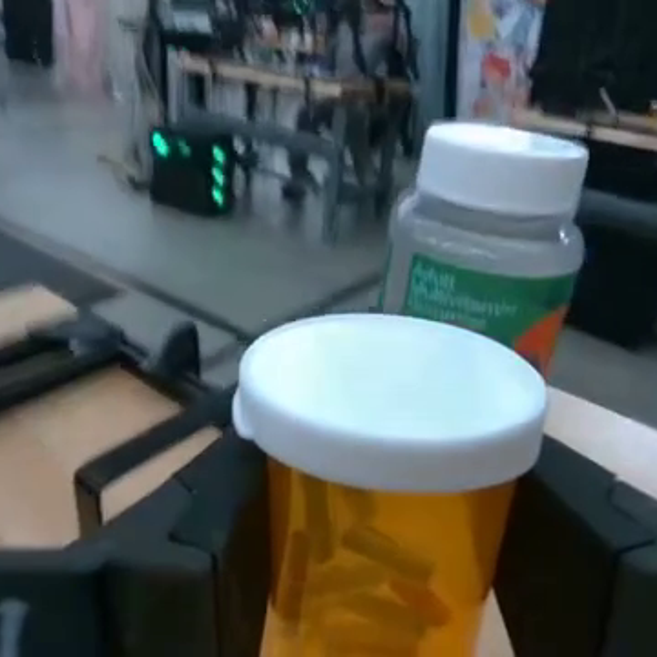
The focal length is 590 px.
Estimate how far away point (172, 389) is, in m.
0.473
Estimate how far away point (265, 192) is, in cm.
330.4
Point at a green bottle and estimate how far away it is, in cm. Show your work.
Position in the image: (490, 247)
Opposite edges: (395, 204), (581, 264)
Size in pixels = √((581 − 395)² + (264 − 204)²) = 195 px
Real size ≈ 6.2 cm
Depth = focal length × real size ÷ size in pixels = 590 × 6.2 ÷ 195 = 18.8 cm
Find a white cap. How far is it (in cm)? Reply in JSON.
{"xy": [389, 402], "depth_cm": 7.6}
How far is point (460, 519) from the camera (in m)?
0.074
